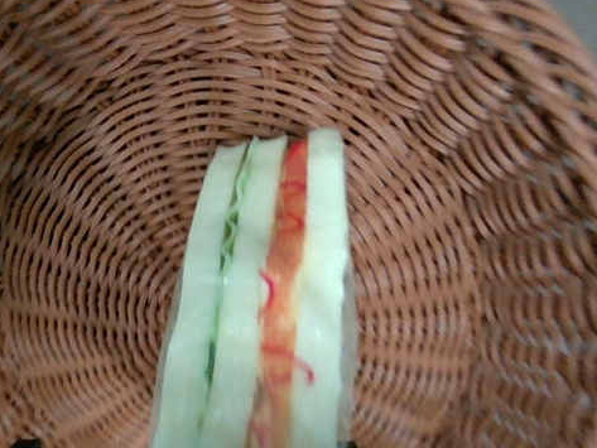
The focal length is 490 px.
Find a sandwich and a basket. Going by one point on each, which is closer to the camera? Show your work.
Sandwich: at (255, 388), depth ≈ 14.2 cm
Basket: at (10, 236), depth ≈ 22.3 cm
Comparison: 14.2 < 22.3
Answer: sandwich
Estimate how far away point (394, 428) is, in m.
0.217
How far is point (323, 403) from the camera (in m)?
0.138
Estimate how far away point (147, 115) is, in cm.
19.9
